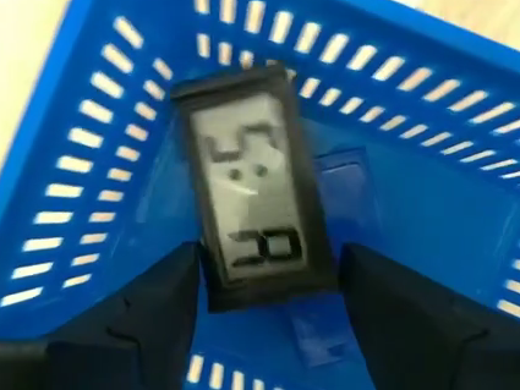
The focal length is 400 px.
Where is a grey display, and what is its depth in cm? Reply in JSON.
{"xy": [252, 195], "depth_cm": 10.5}
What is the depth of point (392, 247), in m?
0.138
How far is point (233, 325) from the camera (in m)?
0.140
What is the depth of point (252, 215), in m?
0.104
